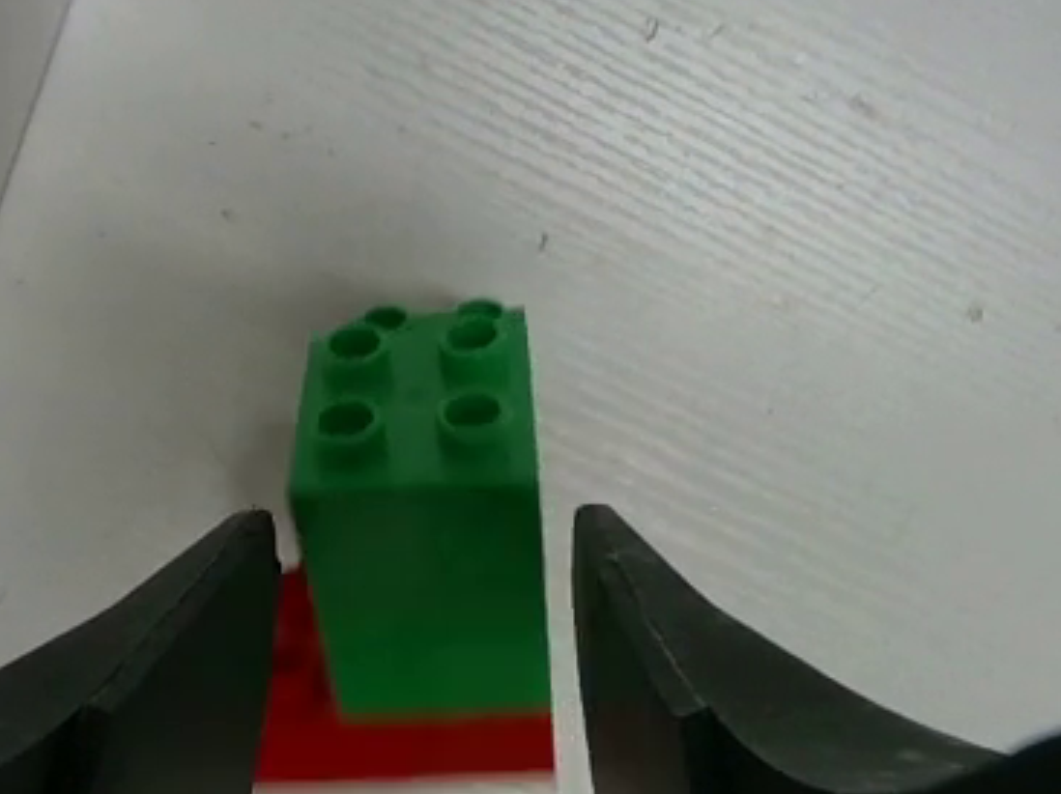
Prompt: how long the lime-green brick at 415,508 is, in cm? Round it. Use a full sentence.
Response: Measured along its longest side, the lime-green brick at 415,508 is about 6cm.

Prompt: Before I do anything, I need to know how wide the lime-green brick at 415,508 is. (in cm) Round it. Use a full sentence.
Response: Measured across, the lime-green brick at 415,508 comes to 3cm.

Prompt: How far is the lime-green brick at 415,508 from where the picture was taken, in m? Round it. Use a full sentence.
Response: Looking through the camera, the lime-green brick at 415,508 is about 0.15m away.

